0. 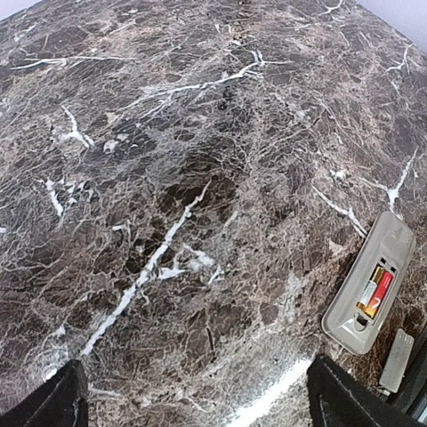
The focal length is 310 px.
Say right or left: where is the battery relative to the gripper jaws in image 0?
right
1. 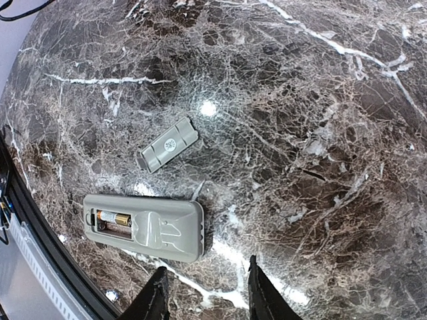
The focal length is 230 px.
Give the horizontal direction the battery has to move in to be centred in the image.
right
